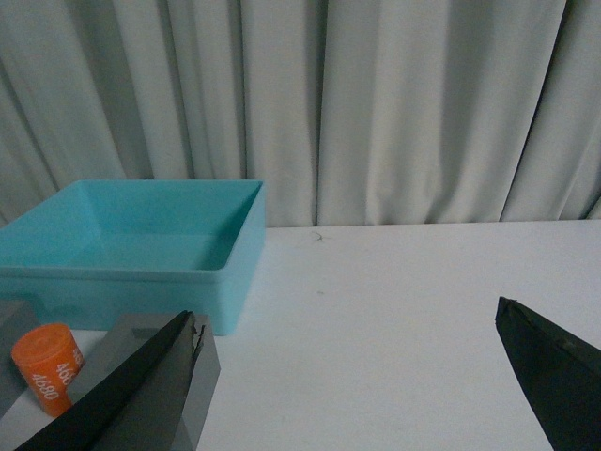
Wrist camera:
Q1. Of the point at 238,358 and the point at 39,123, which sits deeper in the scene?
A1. the point at 39,123

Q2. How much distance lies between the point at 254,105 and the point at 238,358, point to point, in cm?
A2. 33.4 cm

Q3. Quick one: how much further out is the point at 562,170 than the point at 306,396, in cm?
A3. 20.2 cm

